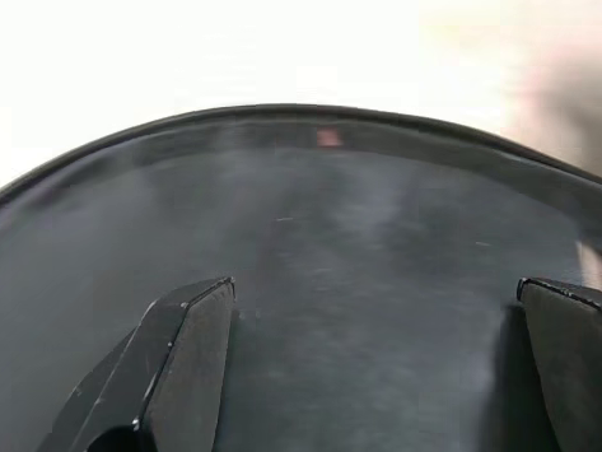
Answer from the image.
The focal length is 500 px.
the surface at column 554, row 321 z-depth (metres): 0.087
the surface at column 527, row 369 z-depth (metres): 0.097
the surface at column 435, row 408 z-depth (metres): 0.093
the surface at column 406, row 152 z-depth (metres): 0.149
